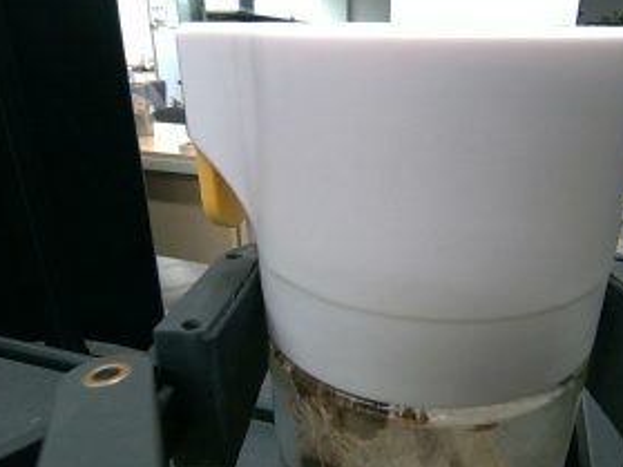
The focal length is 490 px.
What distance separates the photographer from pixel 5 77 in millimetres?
1055

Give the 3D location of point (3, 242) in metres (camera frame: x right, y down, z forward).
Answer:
(-0.681, 0.021, 1.176)

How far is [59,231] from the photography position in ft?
3.85

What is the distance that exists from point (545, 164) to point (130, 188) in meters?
1.12

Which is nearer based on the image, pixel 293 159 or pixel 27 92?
pixel 293 159

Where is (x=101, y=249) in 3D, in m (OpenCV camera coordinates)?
(-0.467, 0.036, 1.160)

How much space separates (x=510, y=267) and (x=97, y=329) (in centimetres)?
131.2

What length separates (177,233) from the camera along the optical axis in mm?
1714

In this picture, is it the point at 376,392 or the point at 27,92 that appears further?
the point at 27,92

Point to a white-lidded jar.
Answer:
(427,264)

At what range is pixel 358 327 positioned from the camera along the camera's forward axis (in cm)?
6.4

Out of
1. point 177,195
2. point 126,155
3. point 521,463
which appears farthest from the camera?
point 177,195

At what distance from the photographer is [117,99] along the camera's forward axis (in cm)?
103.8

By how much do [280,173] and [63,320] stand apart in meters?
1.29

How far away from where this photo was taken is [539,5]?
13.843 ft

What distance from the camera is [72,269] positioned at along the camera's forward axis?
119.4cm

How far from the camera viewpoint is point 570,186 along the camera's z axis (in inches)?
2.15

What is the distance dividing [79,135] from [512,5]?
436.3 centimetres
